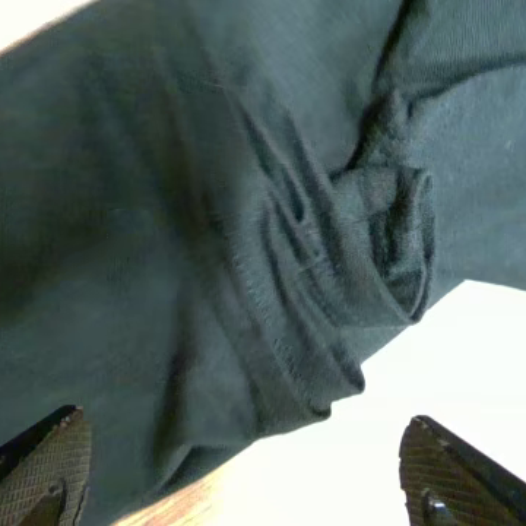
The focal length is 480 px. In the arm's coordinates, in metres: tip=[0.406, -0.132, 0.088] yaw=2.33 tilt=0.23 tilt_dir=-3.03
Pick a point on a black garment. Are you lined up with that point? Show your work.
Black garment: at (138, 233)
Spot straight below the gripper: (215, 299)
Error right in the image ≈ -0.026 m
Error up in the image ≈ 0.025 m
Image right, in the arm's axes = (cos(yaw), sin(yaw)) = (cos(2.33), sin(2.33)) = (-0.688, 0.725)
Image up, in the arm's axes = (-sin(yaw), cos(yaw)) = (-0.725, -0.688)
Move = error right × image right + error up × image up = -0.026 × (-0.688, 0.725) + 0.025 × (-0.725, -0.688) = (0.000, -0.036) m
New position = tip + move = (0.406, -0.132) + (0.000, -0.036) = (0.406, -0.168) m
Length of the move = √(0.000² + (-0.036)²) = 0.036 m
Lined up (within 0.02 m)? 0.036 ≥ 0.02, so no
